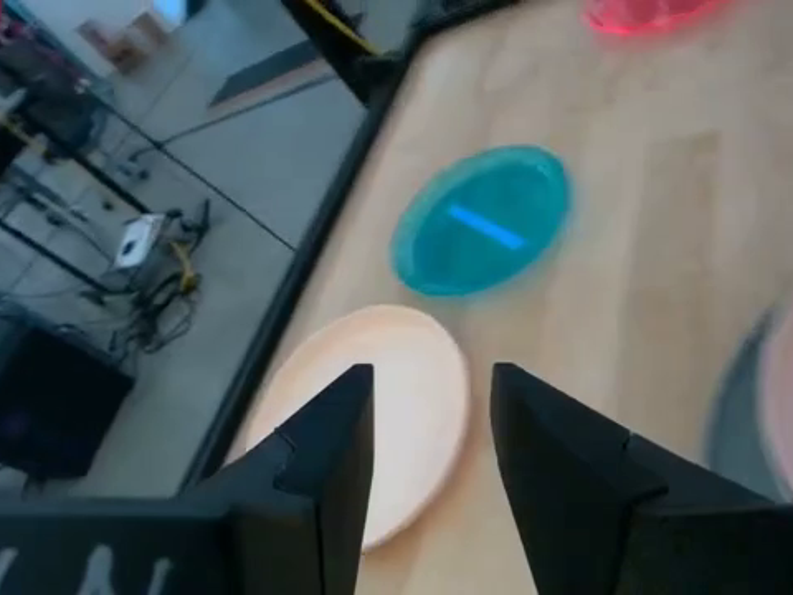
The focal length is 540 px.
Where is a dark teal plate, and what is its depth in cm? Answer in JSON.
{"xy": [483, 220], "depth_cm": 44.4}
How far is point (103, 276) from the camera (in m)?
3.012
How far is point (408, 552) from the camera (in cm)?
31.7
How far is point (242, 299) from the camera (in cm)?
231.6
